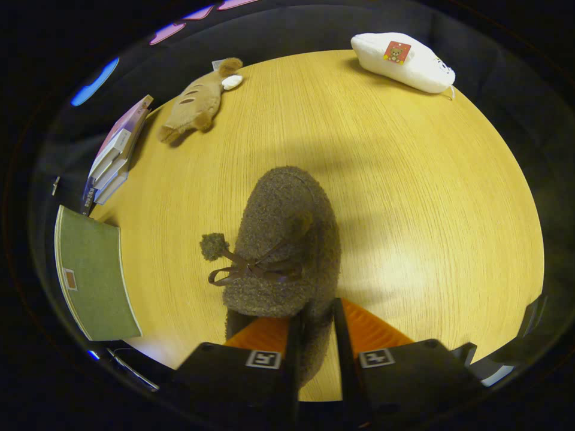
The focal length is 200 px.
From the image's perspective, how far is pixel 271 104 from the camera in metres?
0.265

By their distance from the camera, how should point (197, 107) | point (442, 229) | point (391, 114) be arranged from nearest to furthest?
point (442, 229), point (391, 114), point (197, 107)

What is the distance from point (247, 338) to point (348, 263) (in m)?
0.123

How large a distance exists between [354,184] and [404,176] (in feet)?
0.185

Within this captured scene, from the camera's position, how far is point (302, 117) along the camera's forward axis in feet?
0.781

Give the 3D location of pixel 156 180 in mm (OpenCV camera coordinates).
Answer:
(-251, -76, 306)

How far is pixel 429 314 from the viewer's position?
0.134 metres

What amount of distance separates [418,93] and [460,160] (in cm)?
15.3

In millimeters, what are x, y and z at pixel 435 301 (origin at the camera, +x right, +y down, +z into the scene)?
(143, 100, 136)

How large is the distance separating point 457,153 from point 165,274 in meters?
0.450

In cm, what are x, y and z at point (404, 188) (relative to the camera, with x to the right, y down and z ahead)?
(11.9, -3.3, 17.5)

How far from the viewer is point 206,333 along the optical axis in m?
0.206

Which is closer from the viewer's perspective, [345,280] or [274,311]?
[274,311]

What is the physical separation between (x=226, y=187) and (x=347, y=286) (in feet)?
0.629

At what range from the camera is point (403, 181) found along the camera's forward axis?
0.177 metres

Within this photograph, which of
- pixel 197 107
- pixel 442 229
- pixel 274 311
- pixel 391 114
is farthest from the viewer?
pixel 197 107

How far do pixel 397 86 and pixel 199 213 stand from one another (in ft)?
1.223

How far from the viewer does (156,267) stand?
0.255 meters

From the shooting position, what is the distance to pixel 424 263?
15.1cm

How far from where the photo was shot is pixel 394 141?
7.55 inches

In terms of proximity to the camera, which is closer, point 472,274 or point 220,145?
point 472,274

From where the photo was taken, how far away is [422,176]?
17.2cm

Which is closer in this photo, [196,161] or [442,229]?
[442,229]
